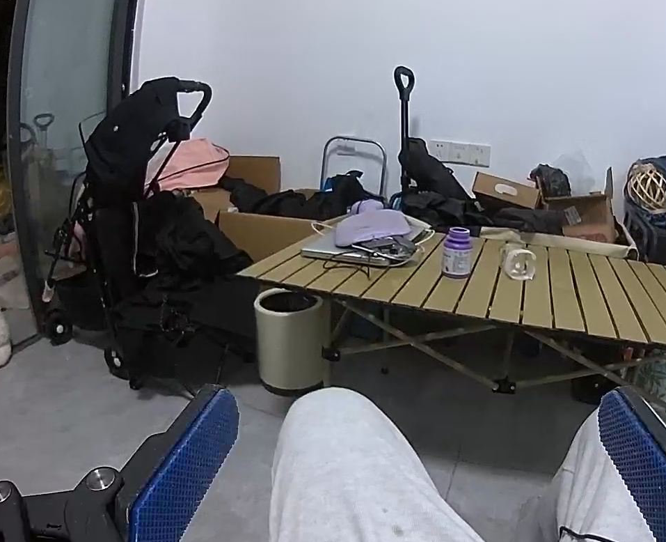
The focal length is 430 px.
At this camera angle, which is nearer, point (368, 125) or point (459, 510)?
point (459, 510)

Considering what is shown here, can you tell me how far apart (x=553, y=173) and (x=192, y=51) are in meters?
1.816

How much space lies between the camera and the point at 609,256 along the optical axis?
1.030 m

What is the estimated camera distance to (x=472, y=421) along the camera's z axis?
1117mm

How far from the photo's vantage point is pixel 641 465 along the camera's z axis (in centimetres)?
7.0

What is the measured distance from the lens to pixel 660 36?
43.61 inches

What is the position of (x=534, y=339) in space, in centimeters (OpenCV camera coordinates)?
(41.3, 14.6, 81.0)

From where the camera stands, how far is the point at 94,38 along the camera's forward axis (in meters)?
1.519

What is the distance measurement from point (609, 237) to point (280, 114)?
4.842ft

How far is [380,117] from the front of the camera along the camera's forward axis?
170.0 cm

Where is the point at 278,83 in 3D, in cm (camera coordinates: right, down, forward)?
(-28.0, -85.0, 183.5)

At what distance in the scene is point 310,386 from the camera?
4.202ft

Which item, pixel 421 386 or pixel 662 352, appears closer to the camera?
pixel 662 352

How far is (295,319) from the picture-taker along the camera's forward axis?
1.173 metres

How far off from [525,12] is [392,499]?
5.598 feet

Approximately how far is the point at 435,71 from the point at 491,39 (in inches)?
10.45

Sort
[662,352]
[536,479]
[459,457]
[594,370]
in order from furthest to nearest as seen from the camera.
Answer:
1. [459,457]
2. [536,479]
3. [594,370]
4. [662,352]

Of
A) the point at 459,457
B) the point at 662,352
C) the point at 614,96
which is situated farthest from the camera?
the point at 614,96

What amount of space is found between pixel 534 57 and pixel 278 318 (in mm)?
1327

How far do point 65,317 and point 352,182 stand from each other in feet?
4.143

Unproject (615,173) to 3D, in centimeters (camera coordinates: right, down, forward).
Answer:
(106.1, -37.7, 134.1)

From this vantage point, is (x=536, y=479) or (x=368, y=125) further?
(x=368, y=125)

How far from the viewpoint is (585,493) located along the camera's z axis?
0.318 m
